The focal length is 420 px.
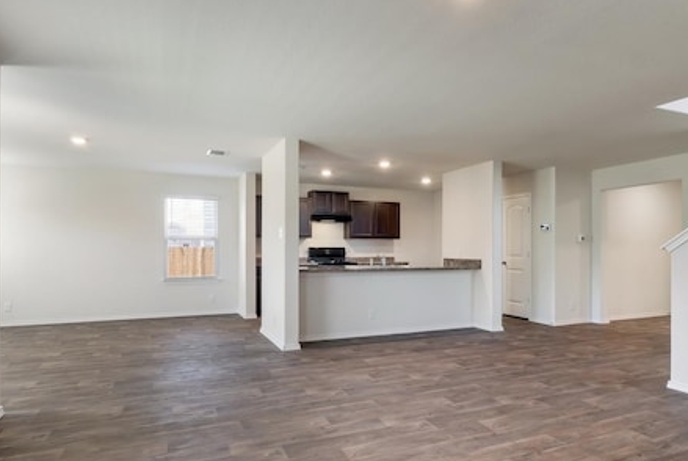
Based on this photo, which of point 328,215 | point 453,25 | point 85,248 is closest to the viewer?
point 453,25

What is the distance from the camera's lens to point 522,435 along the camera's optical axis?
2.67 m

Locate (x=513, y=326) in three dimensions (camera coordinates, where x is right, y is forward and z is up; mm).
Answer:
(2664, 6491, -1516)

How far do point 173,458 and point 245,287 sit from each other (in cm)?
500

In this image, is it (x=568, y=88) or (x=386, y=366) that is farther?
(x=386, y=366)

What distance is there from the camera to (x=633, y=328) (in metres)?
6.26

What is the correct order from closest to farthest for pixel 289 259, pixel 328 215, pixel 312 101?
pixel 312 101 < pixel 289 259 < pixel 328 215

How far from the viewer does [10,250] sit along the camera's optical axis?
6.61 m

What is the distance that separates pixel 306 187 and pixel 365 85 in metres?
5.32

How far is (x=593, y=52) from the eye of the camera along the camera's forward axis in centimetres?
272

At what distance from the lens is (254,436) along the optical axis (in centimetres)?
272

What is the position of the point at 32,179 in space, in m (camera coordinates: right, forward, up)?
(-4.82, 6.72, 0.78)

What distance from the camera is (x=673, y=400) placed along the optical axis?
3.27m

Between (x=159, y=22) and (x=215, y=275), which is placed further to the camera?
(x=215, y=275)

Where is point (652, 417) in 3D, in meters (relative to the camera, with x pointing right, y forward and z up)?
(2.23, 2.93, -1.35)

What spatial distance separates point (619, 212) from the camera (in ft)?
23.1

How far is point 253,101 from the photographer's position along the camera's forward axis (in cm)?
372

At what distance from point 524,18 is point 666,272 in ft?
24.0

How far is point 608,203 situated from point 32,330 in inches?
360

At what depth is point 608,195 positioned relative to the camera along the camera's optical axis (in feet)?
22.6

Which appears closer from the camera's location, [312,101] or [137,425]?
[137,425]

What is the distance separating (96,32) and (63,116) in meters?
2.07

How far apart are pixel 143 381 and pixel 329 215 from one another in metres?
4.88
